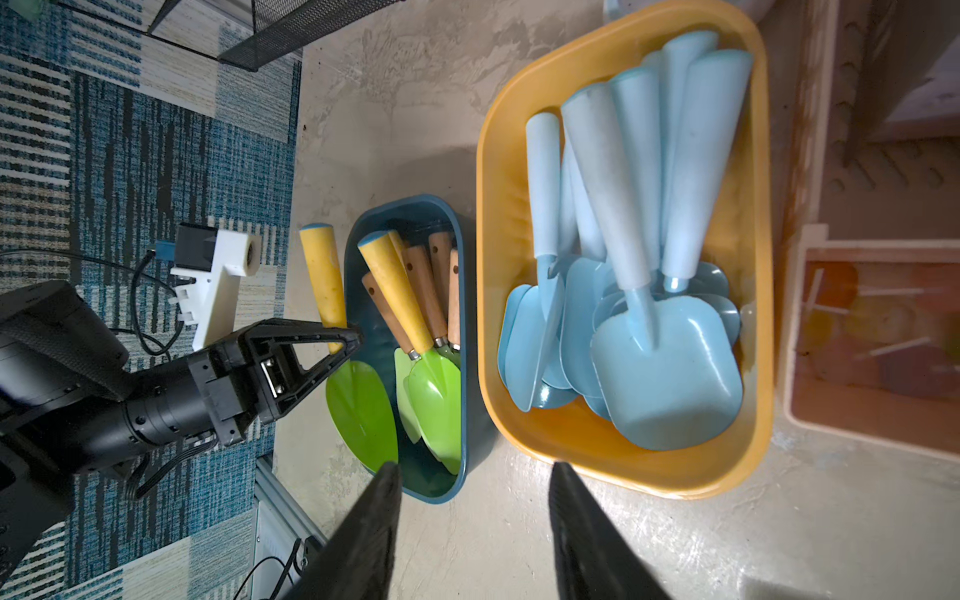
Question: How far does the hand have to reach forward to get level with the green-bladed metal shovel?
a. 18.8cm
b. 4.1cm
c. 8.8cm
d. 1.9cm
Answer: a

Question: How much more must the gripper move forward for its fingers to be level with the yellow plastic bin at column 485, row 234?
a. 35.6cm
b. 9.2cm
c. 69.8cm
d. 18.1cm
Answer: d

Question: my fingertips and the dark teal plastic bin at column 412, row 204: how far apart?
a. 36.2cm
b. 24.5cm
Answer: b

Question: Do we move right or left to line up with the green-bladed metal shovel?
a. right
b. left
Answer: b

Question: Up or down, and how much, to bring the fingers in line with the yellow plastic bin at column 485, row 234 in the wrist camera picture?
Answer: Up by 1.5cm.

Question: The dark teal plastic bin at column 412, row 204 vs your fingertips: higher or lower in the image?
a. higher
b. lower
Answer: a

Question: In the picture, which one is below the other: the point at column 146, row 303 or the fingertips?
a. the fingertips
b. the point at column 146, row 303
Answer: a

